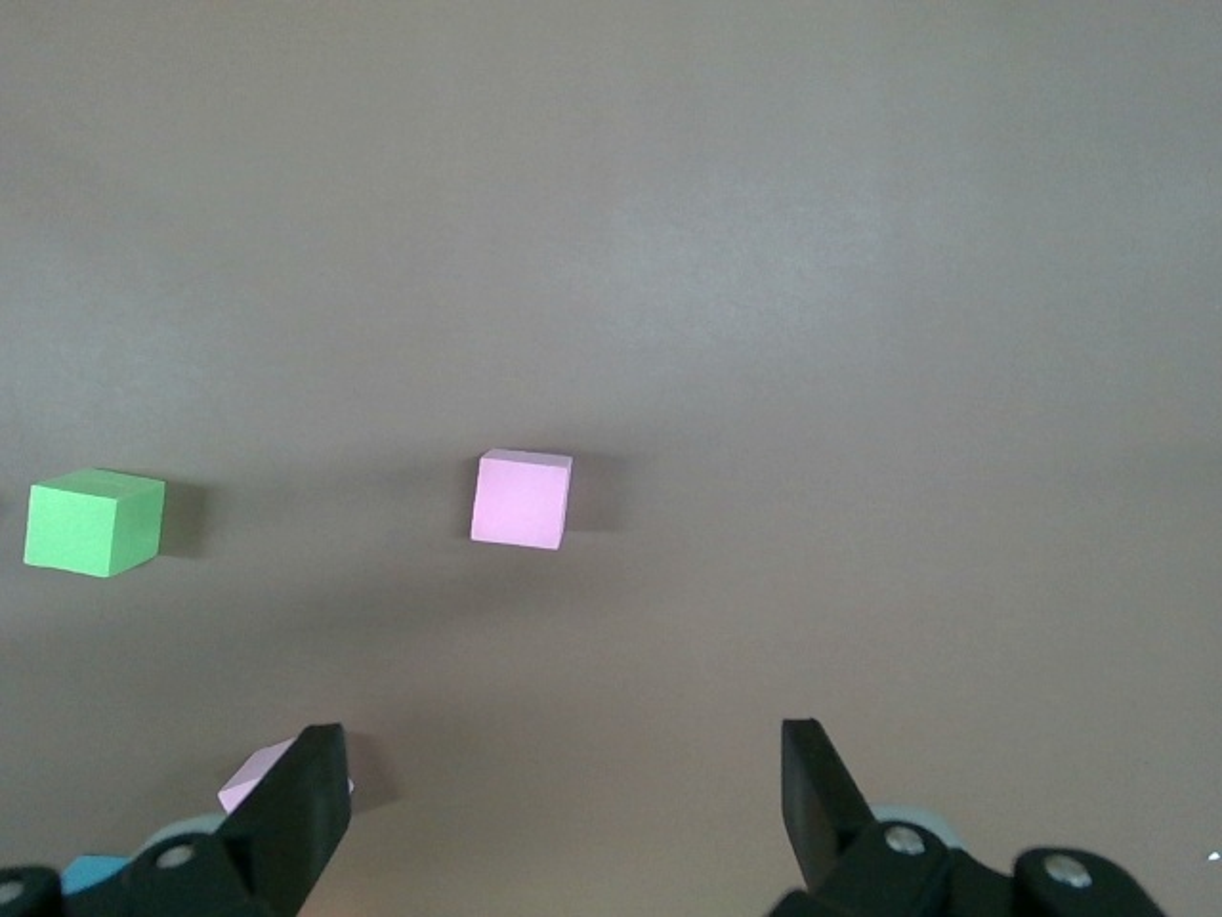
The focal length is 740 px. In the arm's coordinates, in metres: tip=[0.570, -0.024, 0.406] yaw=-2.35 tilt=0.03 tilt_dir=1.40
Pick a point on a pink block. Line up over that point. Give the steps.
Pink block: at (524, 486)
Where the gripper would land: (611, 467)
Offset right in the picture ~ -0.058 m
Offset up in the picture ~ -0.004 m
Picture right, in the arm's axes = (cos(yaw), sin(yaw)) = (cos(-2.35), sin(-2.35)) = (-0.703, -0.711)
Picture up, in the arm's axes = (-sin(yaw), cos(yaw)) = (0.711, -0.703)
Move = offset right * picture right + offset up * picture up = -0.058 * (-0.703, -0.711) + (-0.004) * (0.711, -0.703) = (0.038, 0.044) m
Target = tip + move = (0.570, -0.024) + (0.038, 0.044) = (0.608, 0.020) m
Distance to move = sqrt(0.038**2 + 0.044**2) = 0.058 m
Already lined up (within 0.02 m)? 0.058 >= 0.02, so no
